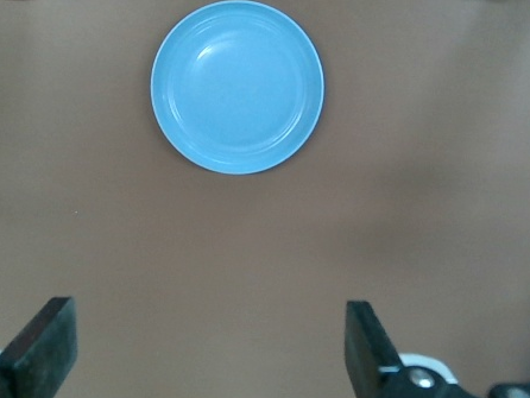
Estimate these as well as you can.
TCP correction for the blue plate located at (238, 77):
0.006 meters to the right; 0.094 meters up
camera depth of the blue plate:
0.544 meters
